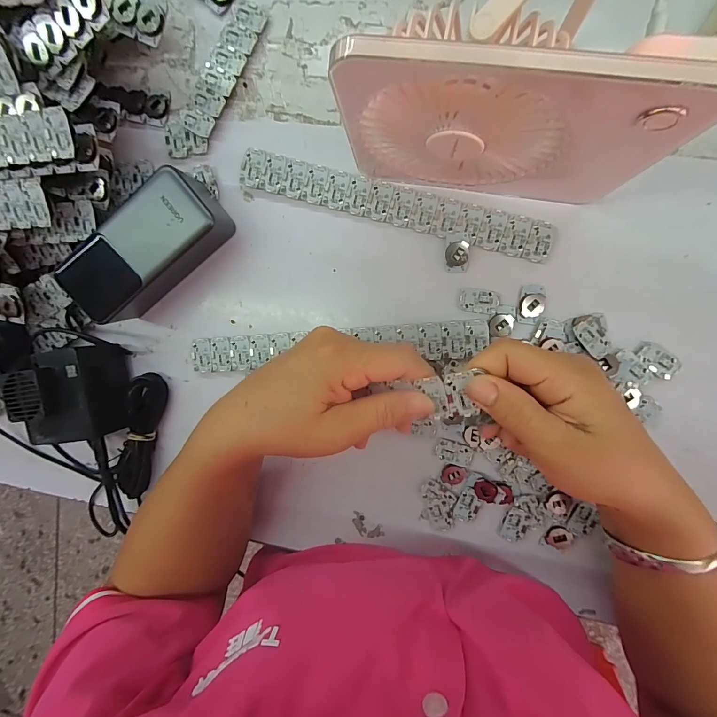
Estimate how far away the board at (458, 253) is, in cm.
28.0
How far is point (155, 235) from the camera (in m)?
0.261
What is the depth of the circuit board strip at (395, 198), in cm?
28.4
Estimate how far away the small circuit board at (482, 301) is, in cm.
28.2
